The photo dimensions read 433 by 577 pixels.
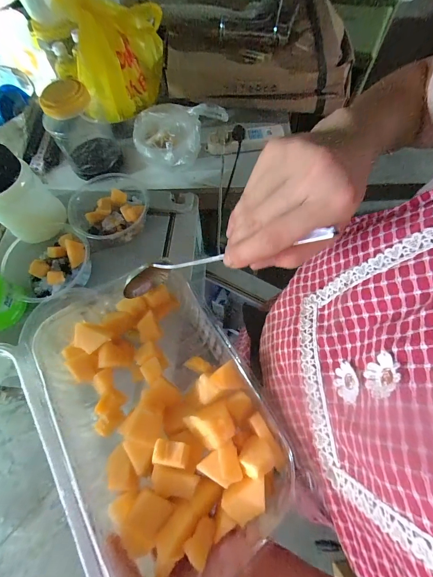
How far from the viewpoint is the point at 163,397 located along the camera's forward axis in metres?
0.271

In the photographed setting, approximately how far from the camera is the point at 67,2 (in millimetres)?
525

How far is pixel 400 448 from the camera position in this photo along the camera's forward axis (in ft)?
0.519

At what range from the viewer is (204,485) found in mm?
245

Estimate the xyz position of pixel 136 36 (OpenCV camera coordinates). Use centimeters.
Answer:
(-17.7, -55.8, 57.1)

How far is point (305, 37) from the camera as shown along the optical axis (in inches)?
25.52

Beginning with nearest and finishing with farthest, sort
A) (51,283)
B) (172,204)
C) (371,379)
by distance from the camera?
(371,379)
(51,283)
(172,204)

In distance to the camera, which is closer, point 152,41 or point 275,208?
point 275,208

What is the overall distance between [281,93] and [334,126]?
62.1 centimetres

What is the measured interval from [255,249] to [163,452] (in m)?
0.188

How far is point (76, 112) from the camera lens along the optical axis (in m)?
0.507

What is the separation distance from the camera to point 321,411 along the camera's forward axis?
8.88 inches

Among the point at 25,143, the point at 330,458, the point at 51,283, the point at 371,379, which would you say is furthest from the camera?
the point at 25,143

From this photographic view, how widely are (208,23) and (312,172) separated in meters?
0.789

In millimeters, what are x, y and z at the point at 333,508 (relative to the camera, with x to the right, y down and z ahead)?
(87, 165, 216)

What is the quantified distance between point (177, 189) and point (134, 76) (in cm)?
28.8

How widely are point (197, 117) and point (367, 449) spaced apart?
67.1 cm

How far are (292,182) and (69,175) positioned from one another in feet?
2.206

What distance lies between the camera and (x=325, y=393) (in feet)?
0.743

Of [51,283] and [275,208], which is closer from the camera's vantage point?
[275,208]

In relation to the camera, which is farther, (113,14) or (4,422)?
(113,14)

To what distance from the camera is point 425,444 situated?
148 millimetres

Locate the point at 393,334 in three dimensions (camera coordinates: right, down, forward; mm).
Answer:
(115, 30, 184)
